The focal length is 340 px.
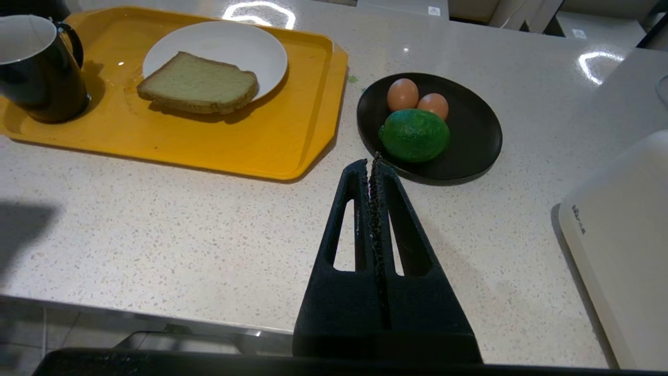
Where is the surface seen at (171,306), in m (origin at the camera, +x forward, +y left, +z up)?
(0.327, 0.162, -0.115)

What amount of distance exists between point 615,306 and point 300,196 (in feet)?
1.124

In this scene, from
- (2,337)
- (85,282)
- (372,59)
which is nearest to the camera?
(85,282)

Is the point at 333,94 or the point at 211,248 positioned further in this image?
the point at 333,94

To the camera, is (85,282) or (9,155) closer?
(85,282)

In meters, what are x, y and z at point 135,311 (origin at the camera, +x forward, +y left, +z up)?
(0.321, 0.195, -0.119)

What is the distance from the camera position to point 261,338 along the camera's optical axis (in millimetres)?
331

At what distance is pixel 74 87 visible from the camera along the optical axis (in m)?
0.414

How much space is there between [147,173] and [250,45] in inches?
10.39

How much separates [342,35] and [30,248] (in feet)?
1.763

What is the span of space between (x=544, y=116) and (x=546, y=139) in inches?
2.02

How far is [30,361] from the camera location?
995 mm

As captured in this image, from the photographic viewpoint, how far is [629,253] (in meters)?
0.308

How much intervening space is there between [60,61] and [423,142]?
0.436 meters

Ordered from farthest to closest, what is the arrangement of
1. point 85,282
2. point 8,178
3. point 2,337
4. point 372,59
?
1. point 2,337
2. point 372,59
3. point 8,178
4. point 85,282

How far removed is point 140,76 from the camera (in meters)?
0.493

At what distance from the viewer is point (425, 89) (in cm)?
52.0

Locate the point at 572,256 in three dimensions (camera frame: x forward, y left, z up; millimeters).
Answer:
(394, -282, -80)

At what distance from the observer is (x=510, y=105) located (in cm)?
53.4

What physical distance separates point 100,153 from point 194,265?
0.202 meters

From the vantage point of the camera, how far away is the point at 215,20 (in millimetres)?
555

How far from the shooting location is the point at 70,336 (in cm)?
103.6

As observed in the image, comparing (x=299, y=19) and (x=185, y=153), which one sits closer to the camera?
(x=185, y=153)
